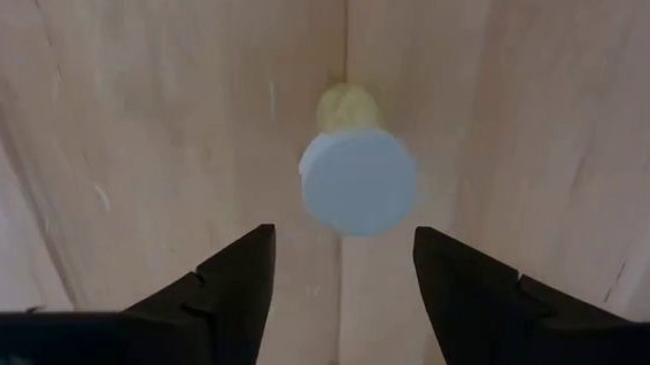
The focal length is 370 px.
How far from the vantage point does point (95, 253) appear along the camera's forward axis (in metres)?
0.175

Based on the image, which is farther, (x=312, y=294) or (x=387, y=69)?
(x=312, y=294)

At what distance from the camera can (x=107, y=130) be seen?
0.485 feet

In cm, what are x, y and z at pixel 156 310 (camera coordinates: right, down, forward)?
(-2.7, 2.1, 6.0)

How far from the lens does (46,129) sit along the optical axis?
147 millimetres

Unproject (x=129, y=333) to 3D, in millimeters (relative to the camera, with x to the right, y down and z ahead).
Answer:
(-20, 15, 37)

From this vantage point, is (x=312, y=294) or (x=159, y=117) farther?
(x=312, y=294)

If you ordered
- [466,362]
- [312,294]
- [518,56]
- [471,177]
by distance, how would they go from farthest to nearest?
[312,294]
[471,177]
[518,56]
[466,362]

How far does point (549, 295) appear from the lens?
6.7 cm

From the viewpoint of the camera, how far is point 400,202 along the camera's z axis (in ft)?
0.327

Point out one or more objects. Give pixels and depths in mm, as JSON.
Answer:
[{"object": "white-capped bottle", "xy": [357, 179], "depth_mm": 95}]

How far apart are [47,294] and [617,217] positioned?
0.281 m

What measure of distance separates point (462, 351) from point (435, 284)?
0.017 meters

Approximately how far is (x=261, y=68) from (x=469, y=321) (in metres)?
0.108

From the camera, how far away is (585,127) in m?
0.151

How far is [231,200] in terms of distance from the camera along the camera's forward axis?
164 millimetres

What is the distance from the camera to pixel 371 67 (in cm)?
13.9

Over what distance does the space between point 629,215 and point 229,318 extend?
18.8 cm
